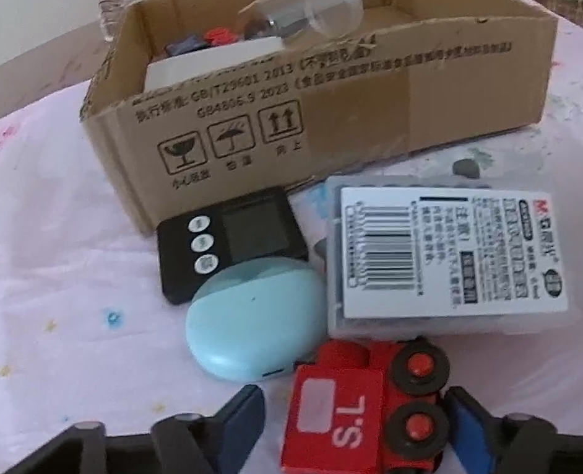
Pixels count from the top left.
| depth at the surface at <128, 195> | 21.5cm |
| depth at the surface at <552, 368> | 15.2cm |
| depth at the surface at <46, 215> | 26.7cm |
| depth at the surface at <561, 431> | 13.4cm |
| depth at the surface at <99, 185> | 28.0cm |
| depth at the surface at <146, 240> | 23.6cm |
